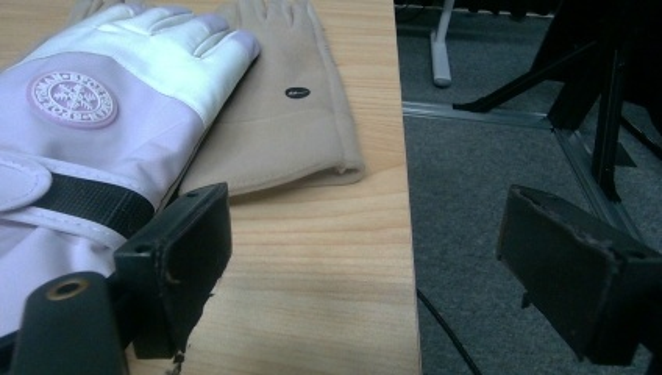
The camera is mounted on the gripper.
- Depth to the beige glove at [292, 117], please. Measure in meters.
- About 0.186 meters
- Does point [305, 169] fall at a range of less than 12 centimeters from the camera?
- No
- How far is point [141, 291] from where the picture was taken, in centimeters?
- About 6.2 centimeters
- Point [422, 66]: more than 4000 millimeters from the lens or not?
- No
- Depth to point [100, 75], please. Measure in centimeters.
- About 15.3 centimeters
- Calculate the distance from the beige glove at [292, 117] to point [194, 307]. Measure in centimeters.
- About 12.9 centimeters
